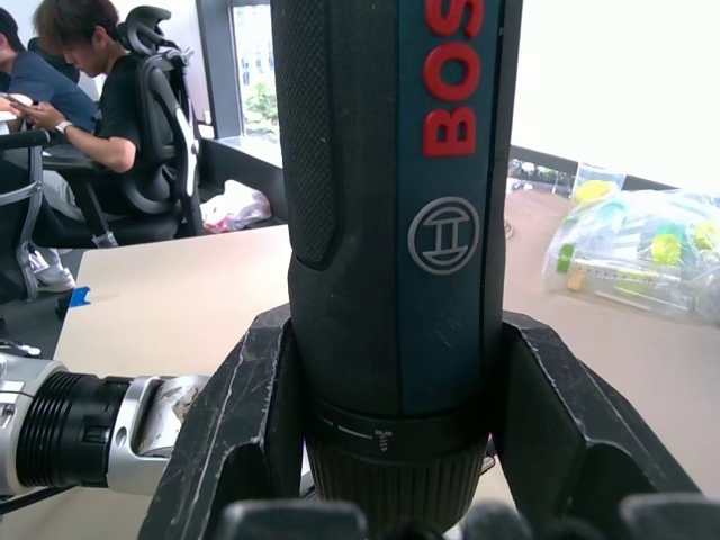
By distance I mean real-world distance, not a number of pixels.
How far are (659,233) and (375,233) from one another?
0.517 metres

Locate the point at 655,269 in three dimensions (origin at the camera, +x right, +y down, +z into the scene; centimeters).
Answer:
(29.9, 0.3, 45.0)

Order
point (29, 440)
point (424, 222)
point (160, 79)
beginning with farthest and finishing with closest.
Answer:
point (160, 79) → point (29, 440) → point (424, 222)

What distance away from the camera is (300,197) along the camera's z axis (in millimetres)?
66

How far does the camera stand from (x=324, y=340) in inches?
2.80

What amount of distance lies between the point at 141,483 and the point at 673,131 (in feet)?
2.816

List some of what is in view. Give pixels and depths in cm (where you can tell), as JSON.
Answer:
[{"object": "seated person", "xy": [106, 101]}, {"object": "barrel", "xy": [395, 226], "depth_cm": 6.2}]

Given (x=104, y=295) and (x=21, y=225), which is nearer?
(x=104, y=295)

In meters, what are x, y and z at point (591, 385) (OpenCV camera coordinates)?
(0.033, 0.017, 0.063)

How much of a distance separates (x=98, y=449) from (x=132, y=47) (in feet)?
4.658

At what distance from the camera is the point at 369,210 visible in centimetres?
6.2

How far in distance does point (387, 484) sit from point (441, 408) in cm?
1.7

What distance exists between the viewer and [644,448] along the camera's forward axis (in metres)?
0.057

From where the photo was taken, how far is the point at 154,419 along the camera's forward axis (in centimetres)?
21.7

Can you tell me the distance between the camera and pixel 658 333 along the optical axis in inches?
16.49

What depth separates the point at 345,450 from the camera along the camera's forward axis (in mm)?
77

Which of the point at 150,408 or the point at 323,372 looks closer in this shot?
the point at 323,372

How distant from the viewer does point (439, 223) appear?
6.3 cm
